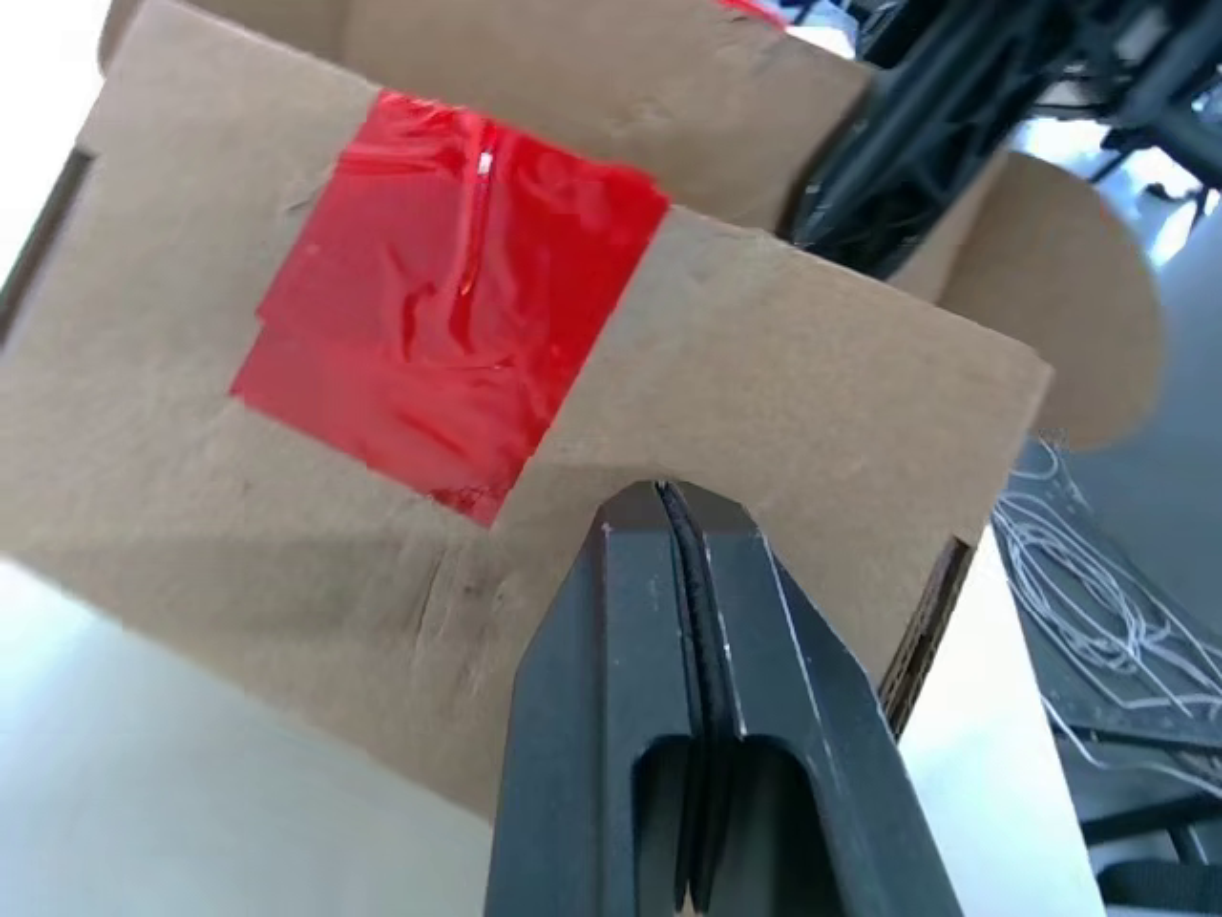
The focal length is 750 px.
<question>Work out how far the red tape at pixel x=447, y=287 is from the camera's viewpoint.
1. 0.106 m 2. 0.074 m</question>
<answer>1. 0.106 m</answer>
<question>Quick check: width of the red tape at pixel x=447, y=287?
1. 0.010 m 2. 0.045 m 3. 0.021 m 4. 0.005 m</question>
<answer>2. 0.045 m</answer>
